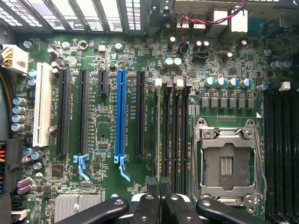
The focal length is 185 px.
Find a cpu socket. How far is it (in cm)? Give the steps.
Position in the image: (227, 164)
Opposite edges: (191, 165), (262, 166)
Size in the image = sqrt((262 - 191)^2 + (166 - 165)^2) = 71 px
Actual size ≈ 7.9 cm
Distance from the camera = focal length * actual size / size in the image = 185 * 7.9 / 71 = 20.6 cm
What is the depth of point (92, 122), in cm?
20.2
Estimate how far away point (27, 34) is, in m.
0.205
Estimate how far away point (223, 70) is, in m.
0.211
